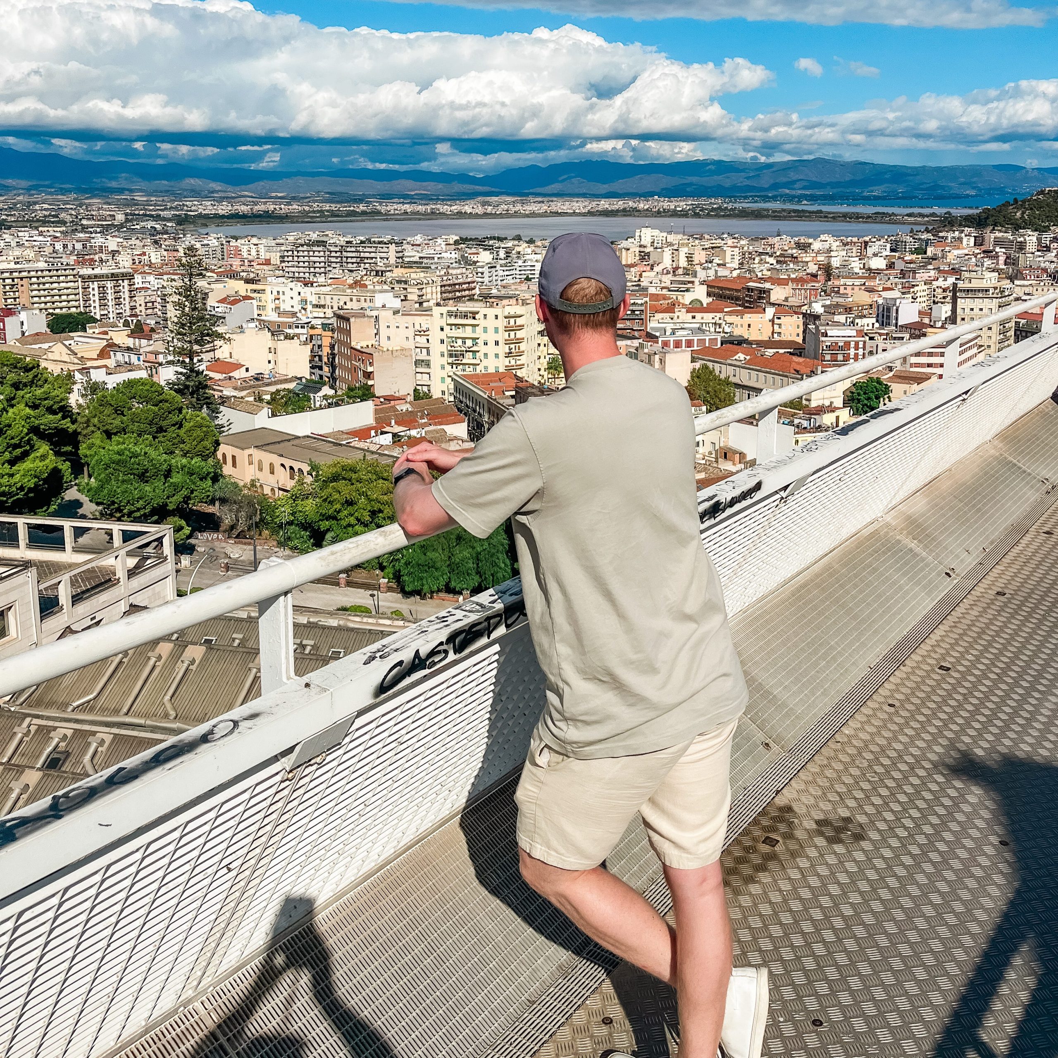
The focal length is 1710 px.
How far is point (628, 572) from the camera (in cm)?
341.0
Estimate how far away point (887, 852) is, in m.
3.677
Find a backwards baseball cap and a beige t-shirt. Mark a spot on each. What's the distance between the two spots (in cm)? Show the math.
Backwards baseball cap: at (581, 267), depth ≈ 341.9 cm
Beige t-shirt: at (607, 560), depth ≈ 340.6 cm
Difference in the image plane ≈ 58.7 cm
Depth difference = 341.9 - 340.6 = 1.3 cm
Distance = sqrt(difference in the image plane^2 + depth difference^2) = sqrt(58.7^2 + 1.3^2) = 58.7 cm
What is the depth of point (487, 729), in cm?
365.5
